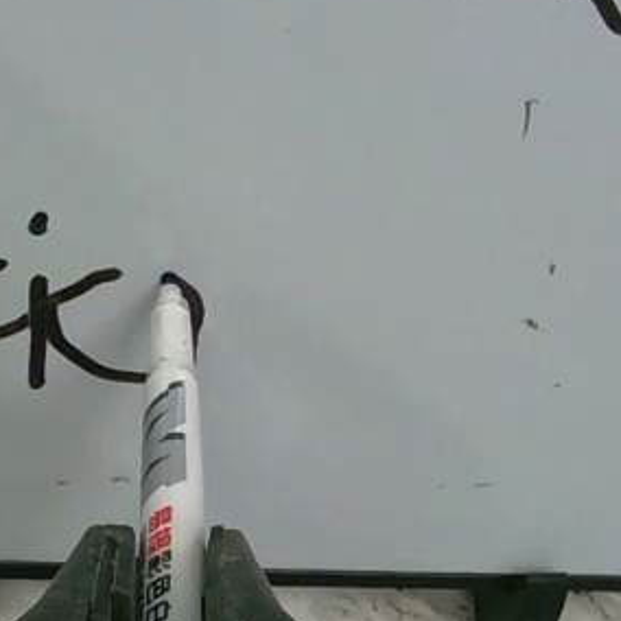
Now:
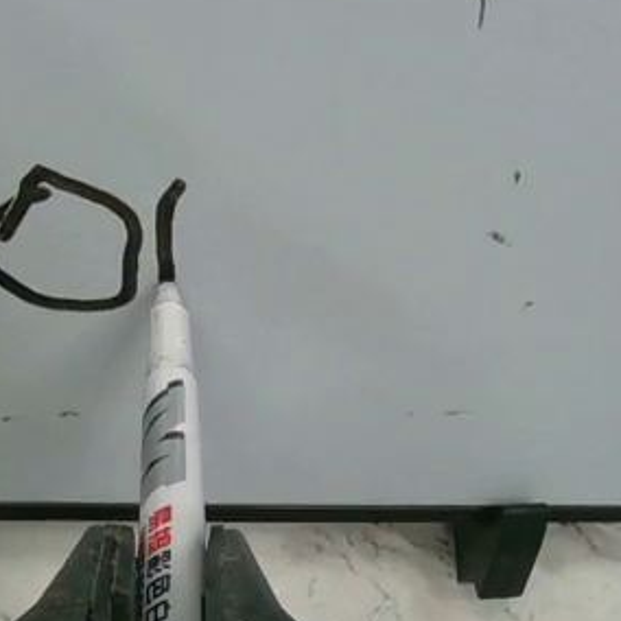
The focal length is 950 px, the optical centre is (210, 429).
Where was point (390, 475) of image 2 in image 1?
[420, 544]
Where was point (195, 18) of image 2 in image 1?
[267, 120]
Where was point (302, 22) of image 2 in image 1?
[364, 127]
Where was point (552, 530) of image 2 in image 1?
[570, 598]
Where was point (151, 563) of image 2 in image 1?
on the gripper
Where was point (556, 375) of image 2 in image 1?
[580, 451]
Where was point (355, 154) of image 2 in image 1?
[405, 245]
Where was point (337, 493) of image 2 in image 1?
[369, 559]
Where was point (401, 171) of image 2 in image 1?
[446, 262]
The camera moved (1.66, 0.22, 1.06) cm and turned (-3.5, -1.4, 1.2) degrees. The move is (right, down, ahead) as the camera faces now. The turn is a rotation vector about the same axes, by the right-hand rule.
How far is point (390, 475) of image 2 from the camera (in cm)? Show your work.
Same point in image 1: (420, 544)
Lens distortion: small
Corrected for the turn = (420, 544) rotated by (3.5, 1.4, -1.2) degrees = (445, 481)
Parallax in x = 445 − 390 = 55 px
Pixels from centre = 445 − 210 = 235 px
Depth = (focal length × move right − pixels from centre × move ahead) / parallax = (950 × 1.66 − 235 × 1.06) / 55 = (1577 − 249.1) / 55 = 1327.9 / 55 = 24.1 cm
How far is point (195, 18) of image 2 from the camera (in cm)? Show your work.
Same point in image 1: (267, 120)
Lens distortion: small
Corrected for the turn = (267, 120) rotated by (3.5, 1.4, -1.2) degrees = (285, 52)
Parallax in x = 285 − 195 = 90 px
Pixels from centre = 285 − 210 = 75 px
Depth = (focal length × move right − pixels from centre × move ahead) / parallax = (950 × 1.66 − 75 × 1.06) / 90 = (1577 − 79.5) / 90 = 1497.5 / 90 = 16.6 cm
